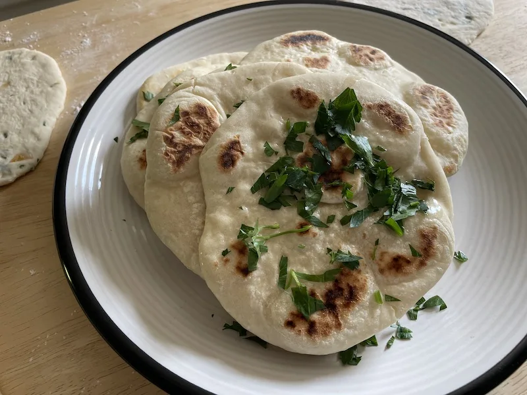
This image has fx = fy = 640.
how wide would u say the round flatbread seen at x=308, y=249 is
Answer:
Around 5.7 in
